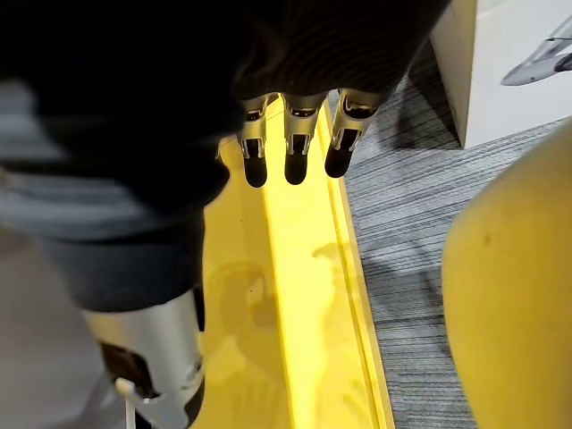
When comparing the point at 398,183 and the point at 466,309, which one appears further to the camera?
the point at 398,183

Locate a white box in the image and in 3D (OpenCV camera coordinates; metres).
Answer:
[510,63], at (0.270, -0.192, 0.308)

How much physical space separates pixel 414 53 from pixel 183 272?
78 mm

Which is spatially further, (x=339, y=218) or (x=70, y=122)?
(x=339, y=218)

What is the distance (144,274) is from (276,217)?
17.31 inches

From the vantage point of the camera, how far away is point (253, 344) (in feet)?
1.47

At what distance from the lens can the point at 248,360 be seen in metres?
0.44

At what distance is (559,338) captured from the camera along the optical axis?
9.2cm

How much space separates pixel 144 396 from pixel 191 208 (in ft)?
0.19

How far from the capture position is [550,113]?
0.43 meters

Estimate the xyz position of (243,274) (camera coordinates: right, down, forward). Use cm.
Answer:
(-6.3, 8.6, 47.7)

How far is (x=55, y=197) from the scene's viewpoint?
5.1cm

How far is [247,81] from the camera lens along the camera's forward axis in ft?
0.19

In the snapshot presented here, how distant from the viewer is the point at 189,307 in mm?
75

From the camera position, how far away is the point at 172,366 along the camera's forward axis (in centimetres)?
7.7

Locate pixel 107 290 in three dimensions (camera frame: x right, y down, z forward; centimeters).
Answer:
(-3.9, 1.5, 6.2)

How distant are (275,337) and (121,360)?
414 millimetres

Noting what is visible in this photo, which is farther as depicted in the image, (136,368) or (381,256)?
(381,256)
